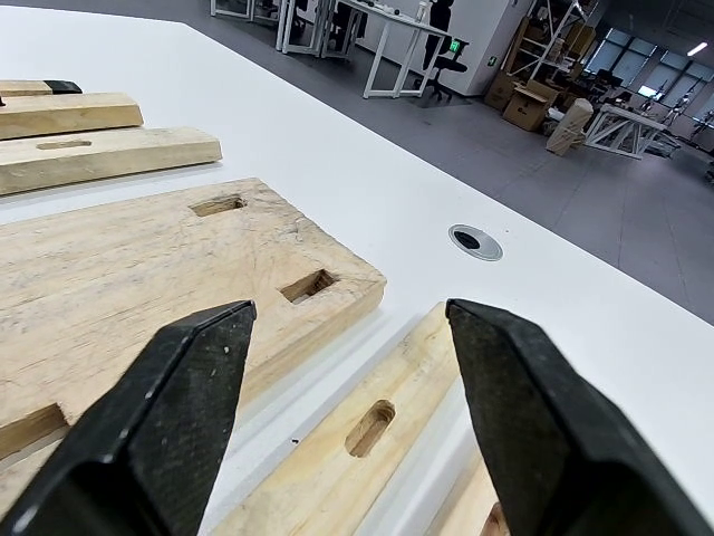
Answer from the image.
Determine whether the point at (309, 232) is located at a distance greater than 16 cm from the camera. Return JSON.
Answer:
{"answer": true}
What's the depth to the point at (259, 69)? (Unit: cm) Return JSON.
Answer:
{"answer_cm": 55}
camera to the point at (359, 458) distance pls
(Unit: cm) Return JSON.
Answer:
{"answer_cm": 13}
I need to know: is the point at (447, 232) over 47 cm from the camera? Return JSON.
Answer:
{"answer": false}
Please determine how far apart the point at (165, 266) and the point at (309, 232) are. (Unit: cm) Return JSON.
Answer:
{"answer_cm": 9}
